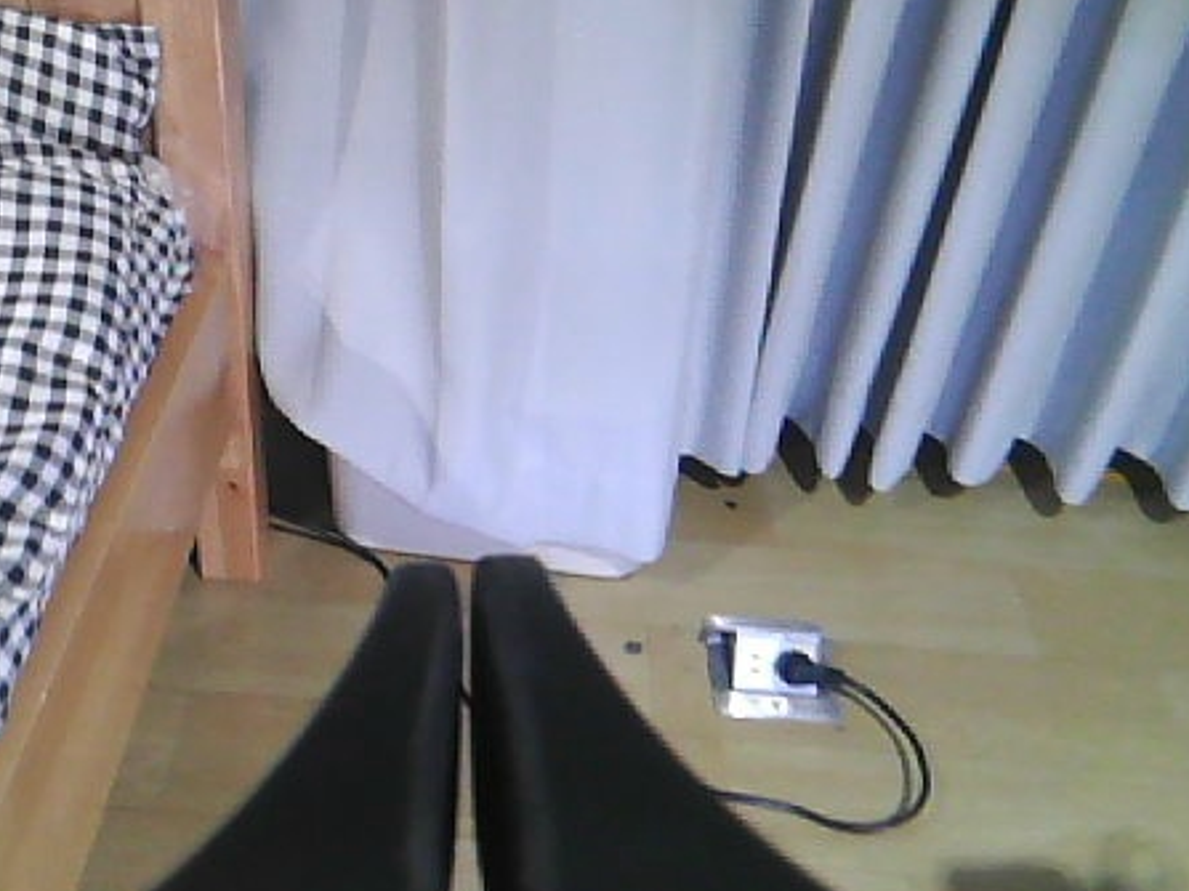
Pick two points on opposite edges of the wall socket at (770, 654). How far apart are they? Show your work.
Actual size ≈ 9.1 cm
Edges: (767, 716), (773, 620)
Size in the image = √((773 - 767)² + (716 - 620)²) = 96 px
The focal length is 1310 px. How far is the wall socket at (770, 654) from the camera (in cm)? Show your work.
Distance from the camera = focal length × actual size / size in the image = 1310 × 9.1 / 96 = 124.2 cm
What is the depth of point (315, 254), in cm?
118.9
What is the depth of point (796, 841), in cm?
115.4
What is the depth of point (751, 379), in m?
1.408
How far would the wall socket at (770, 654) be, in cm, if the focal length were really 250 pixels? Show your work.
Distance from the camera = focal length × actual size / size in the image = 250 × 9.1 / 96 = 23.7 cm
